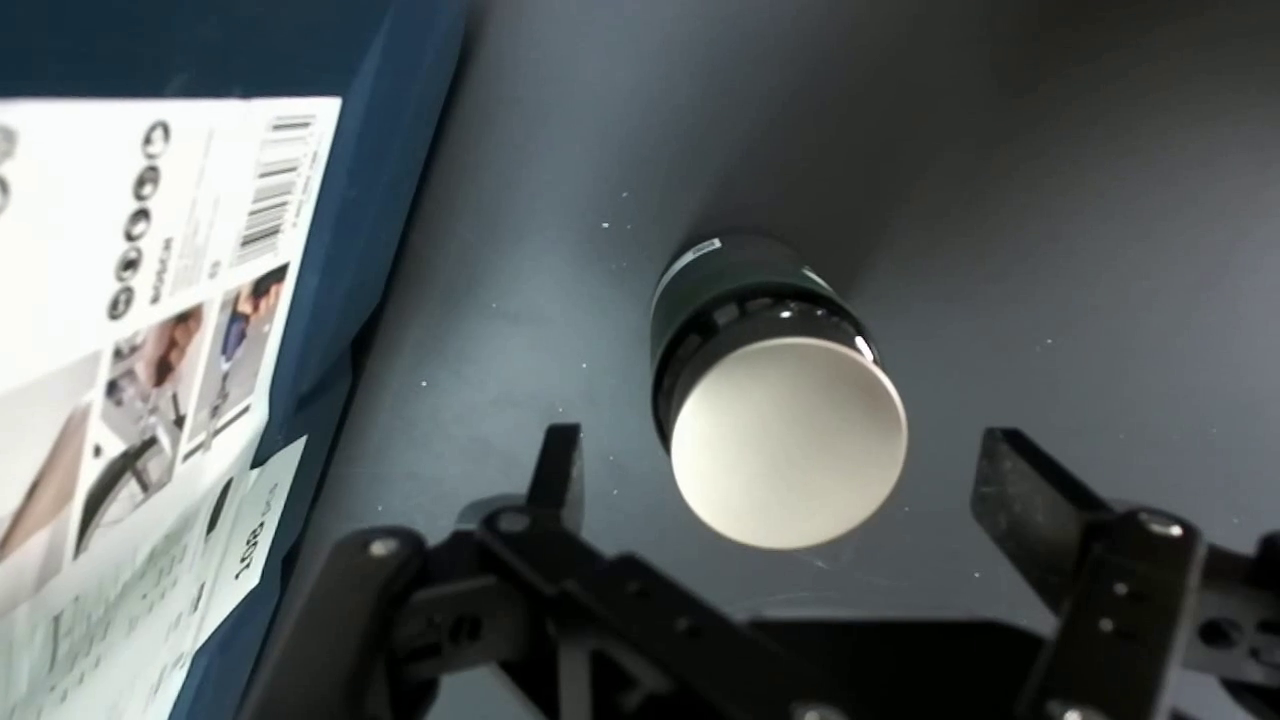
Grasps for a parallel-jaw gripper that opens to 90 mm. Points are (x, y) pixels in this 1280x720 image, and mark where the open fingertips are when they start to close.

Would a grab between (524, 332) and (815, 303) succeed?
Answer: No

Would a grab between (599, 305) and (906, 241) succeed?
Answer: No

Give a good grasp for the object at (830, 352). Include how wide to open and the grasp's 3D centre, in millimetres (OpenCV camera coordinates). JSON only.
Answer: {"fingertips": [[615, 442], [915, 334]], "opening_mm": 82, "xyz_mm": [31, 7, 192]}

